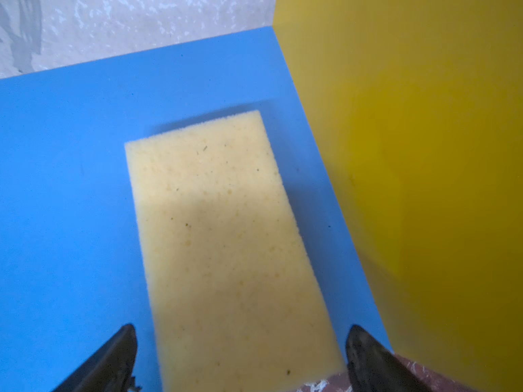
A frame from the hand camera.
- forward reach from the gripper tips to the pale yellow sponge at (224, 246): 0.8in
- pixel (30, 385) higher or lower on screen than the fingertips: lower
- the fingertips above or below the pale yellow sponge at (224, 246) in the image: below
